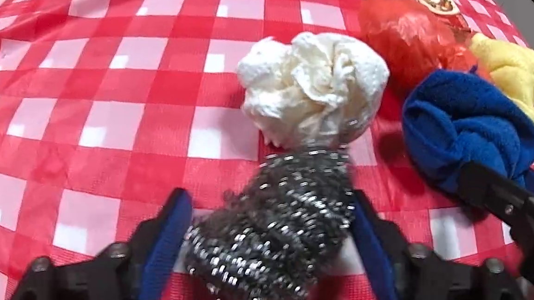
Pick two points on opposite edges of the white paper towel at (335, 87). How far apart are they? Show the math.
Real size ≈ 6.0 cm
Edge pixels: (245, 93), (385, 84)
Size in the image = √((385 − 245)² + (93 − 84)²) = 140 px
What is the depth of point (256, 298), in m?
0.070
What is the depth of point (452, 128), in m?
0.120
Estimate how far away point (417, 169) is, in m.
0.142
